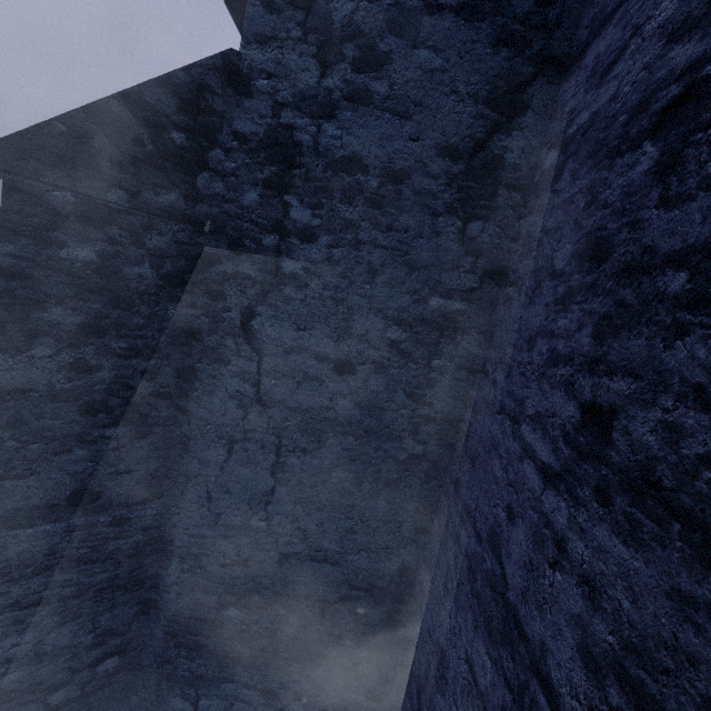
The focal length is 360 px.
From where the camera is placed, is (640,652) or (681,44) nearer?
(640,652)

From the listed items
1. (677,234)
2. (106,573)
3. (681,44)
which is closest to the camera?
(677,234)

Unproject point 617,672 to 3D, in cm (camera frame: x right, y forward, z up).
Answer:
(82, 112, -100)

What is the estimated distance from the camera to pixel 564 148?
7.64 feet

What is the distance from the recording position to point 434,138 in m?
2.72

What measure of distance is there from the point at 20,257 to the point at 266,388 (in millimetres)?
1836

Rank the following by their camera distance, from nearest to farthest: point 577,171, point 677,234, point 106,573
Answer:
point 677,234, point 577,171, point 106,573

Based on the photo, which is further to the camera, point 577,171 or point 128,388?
point 128,388

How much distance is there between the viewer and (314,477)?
3.16 meters

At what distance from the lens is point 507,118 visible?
2674mm

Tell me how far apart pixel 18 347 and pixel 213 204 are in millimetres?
1679

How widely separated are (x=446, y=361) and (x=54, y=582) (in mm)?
3678

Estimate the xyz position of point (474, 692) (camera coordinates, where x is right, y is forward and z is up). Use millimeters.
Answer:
(632, 1881, -1784)

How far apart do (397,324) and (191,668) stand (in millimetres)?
3918

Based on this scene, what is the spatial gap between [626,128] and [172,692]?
5.78m

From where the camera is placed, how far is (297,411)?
10.1 ft

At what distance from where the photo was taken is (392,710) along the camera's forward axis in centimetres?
308

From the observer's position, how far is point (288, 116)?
2.72 metres

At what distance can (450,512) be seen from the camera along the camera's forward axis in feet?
9.26

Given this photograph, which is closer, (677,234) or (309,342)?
(677,234)

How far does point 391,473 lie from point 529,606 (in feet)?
5.20

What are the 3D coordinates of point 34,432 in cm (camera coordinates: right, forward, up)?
(-232, 257, -56)

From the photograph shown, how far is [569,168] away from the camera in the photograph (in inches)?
86.8
